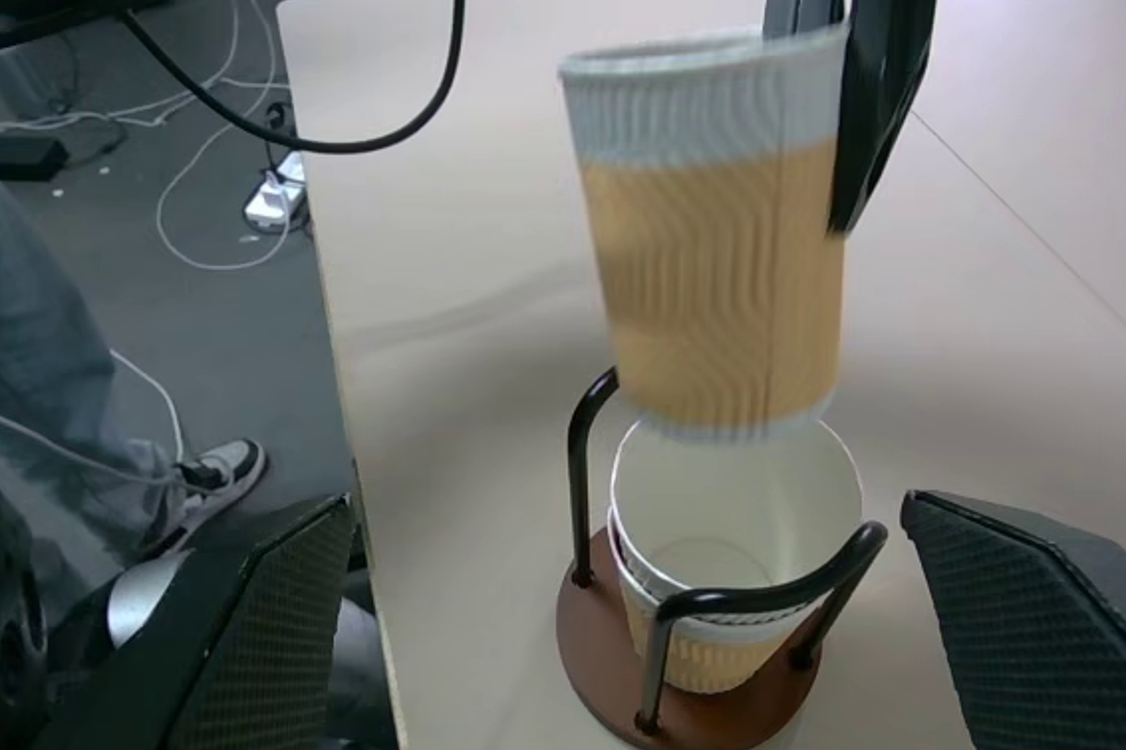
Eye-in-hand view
[request] Teleop here, how wide is the top cup located at (703, 133) so I can set the jaws in inches?
[reply] 2.0 inches
[request] How long is the top cup located at (703, 133), measured along its longest visible side in inches?
[reply] 3.5 inches
